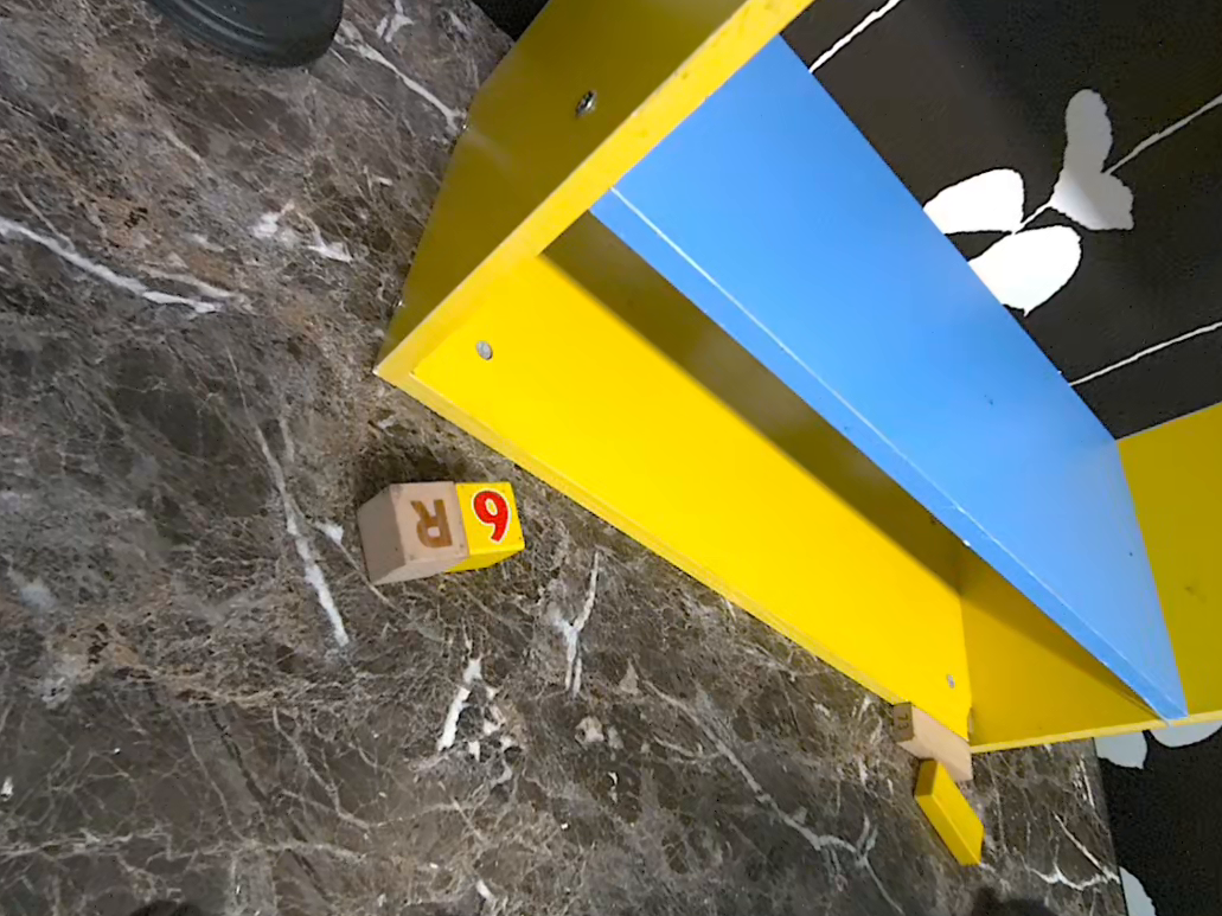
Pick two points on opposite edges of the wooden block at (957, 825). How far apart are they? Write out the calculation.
True size ≈ 7.2 cm
Edge pixels: (918, 765), (981, 861)
Size in pixels = sqrt((981 - 918)^2 + (861 - 765)^2) = 115 px
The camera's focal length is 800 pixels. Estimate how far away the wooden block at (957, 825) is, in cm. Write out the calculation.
Distance from the camera = focal length * true size / size in pixels = 800 * 7.2 / 115 = 50.1 cm
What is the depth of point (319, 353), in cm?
33.2
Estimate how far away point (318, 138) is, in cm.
37.0
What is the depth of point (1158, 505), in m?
0.556
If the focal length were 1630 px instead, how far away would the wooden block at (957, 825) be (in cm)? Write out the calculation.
Distance from the camera = focal length * true size / size in pixels = 1630 * 7.2 / 115 = 102.1 cm
